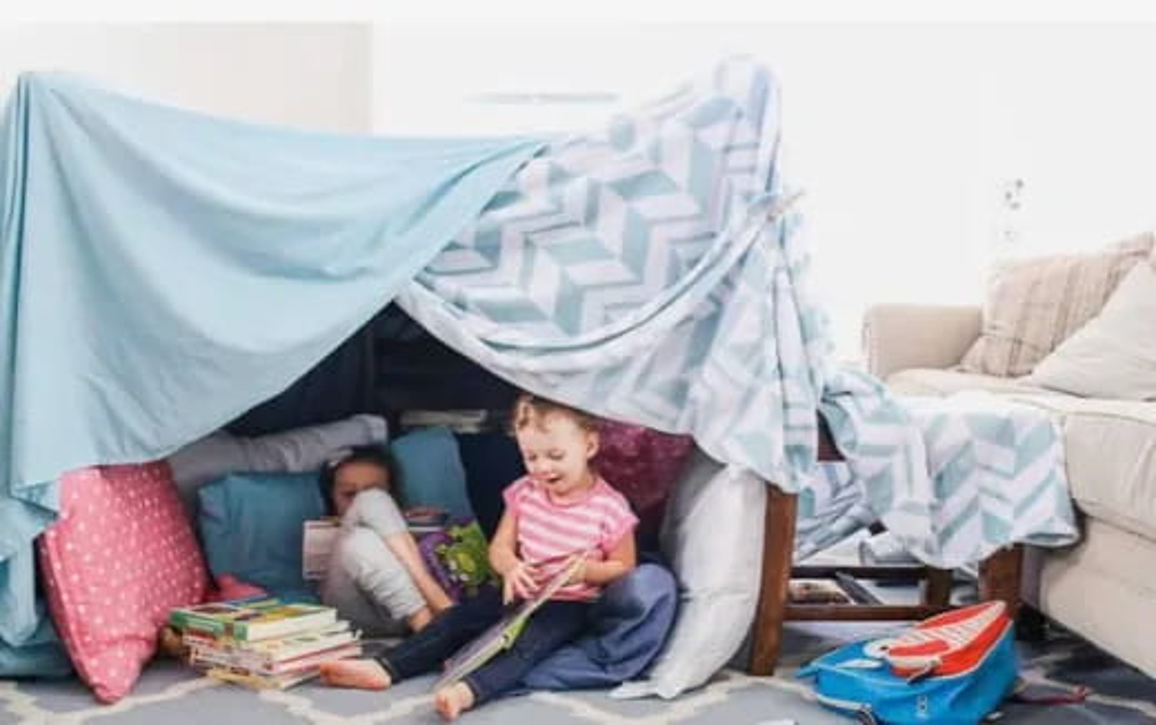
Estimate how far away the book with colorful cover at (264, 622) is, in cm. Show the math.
Edges: (170, 626), (337, 613)
Physical size ~ 26.6 cm
Size in the image = sqrt((337 - 170)**2 + (626 - 613)**2) = 168 px
Focal length ~ 1240 px
Distance from the camera = focal length * physical size / size in the image = 1240 * 26.6 / 168 = 196.3 cm
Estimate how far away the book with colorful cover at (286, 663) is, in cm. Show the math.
Edges: (189, 659), (359, 653)
Physical size ~ 26.4 cm
Size in the image = sqrt((359 - 189)**2 + (659 - 653)**2) = 170 px
Distance from the camera = focal length * physical size / size in the image = 1240 * 26.4 / 170 = 192.6 cm
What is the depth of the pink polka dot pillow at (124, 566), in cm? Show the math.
Edges: (115, 465), (114, 702)
Physical size ~ 36.1 cm
Size in the image = sqrt((115 - 114)**2 + (702 - 465)**2) = 237 px
Distance from the camera = focal length * physical size / size in the image = 1240 * 36.1 / 237 = 188.9 cm
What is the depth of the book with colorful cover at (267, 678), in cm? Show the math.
Edges: (203, 675), (316, 677)
Physical size ~ 17.2 cm
Size in the image = sqrt((316 - 203)**2 + (677 - 675)**2) = 113 px
Distance from the camera = focal length * physical size / size in the image = 1240 * 17.2 / 113 = 188.7 cm
